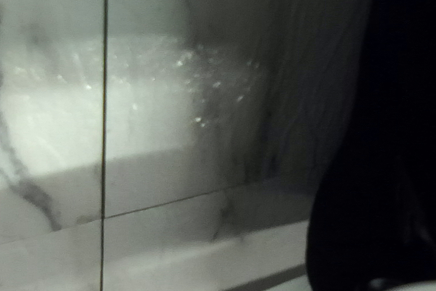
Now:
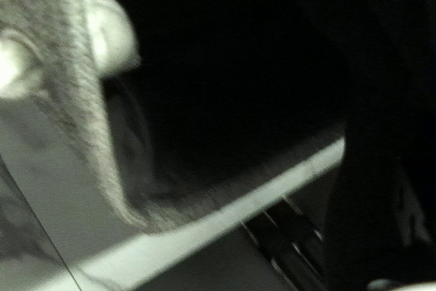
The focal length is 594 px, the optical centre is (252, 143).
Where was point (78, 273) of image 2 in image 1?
out of view
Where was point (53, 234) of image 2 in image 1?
out of view
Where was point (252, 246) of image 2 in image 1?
out of view
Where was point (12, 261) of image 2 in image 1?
out of view
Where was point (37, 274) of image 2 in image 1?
out of view
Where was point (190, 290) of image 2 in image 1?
out of view
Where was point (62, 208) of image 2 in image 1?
out of view
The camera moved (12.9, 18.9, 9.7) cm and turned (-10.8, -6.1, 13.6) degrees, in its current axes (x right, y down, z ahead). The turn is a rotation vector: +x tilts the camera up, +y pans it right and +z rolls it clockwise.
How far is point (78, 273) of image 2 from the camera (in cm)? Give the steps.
In image 1: out of view, so can't triangulate
Estimated depth: about 38.5 cm
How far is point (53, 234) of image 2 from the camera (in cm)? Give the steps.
In image 1: out of view, so can't triangulate
Estimated depth: about 35.0 cm
